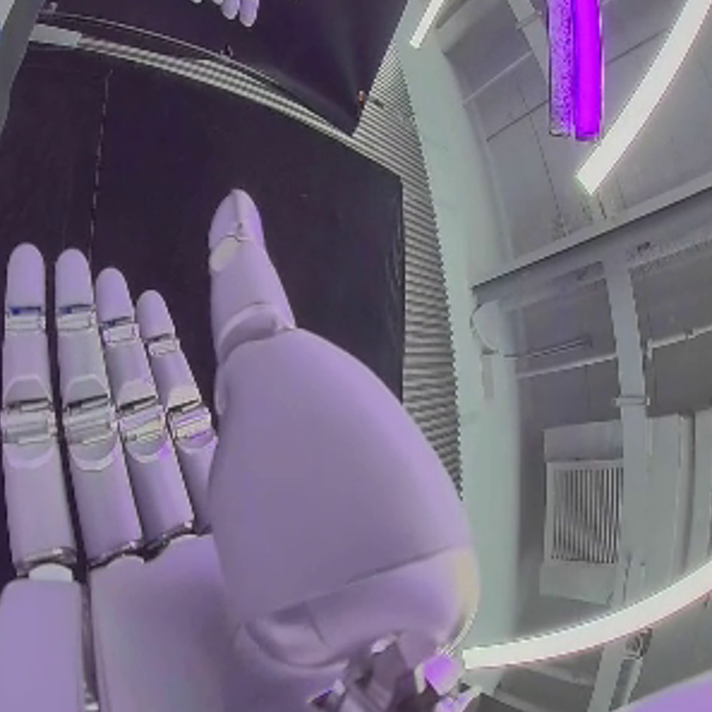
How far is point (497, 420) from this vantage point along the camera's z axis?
6.657 ft

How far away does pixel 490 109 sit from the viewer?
86.64 inches

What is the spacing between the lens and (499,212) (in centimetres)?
235.5

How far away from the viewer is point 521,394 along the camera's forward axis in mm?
2322

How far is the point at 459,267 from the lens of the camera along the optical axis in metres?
1.856

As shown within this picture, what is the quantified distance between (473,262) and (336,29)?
141.2cm

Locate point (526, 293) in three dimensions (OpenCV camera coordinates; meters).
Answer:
(1.060, -0.285, 1.908)

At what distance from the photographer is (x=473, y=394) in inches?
72.22

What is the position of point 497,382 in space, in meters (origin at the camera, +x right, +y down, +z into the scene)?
(0.919, 0.138, 2.061)

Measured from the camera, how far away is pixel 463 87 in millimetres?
2313

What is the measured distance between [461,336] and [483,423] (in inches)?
17.44

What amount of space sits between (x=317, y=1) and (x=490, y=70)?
6.584ft

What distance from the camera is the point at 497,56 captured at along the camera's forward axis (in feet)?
6.625

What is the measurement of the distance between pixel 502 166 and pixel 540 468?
5.878ft

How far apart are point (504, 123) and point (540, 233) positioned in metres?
0.696

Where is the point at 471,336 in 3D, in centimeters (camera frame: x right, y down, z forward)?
(66.9, -8.2, 186.8)

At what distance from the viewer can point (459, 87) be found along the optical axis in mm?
2334
